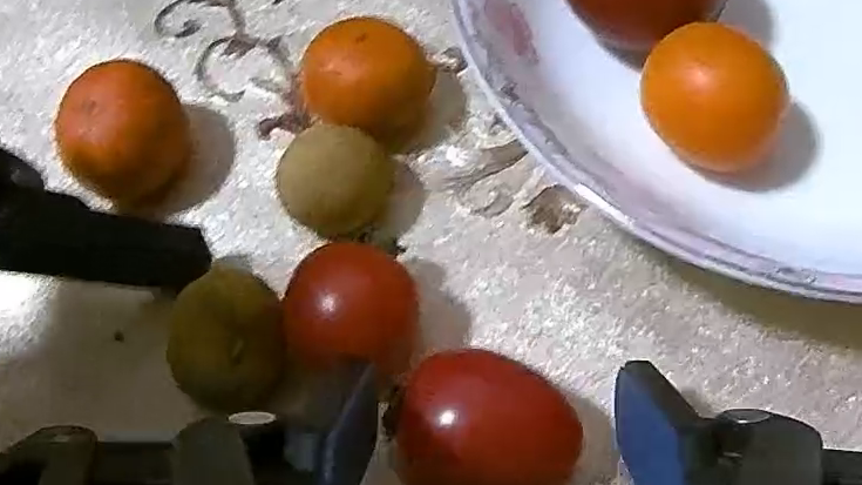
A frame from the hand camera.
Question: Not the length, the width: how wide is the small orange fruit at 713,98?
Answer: It's about 3.4 centimetres across.

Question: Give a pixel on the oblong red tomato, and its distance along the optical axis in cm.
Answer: 484,443, 14.5 centimetres

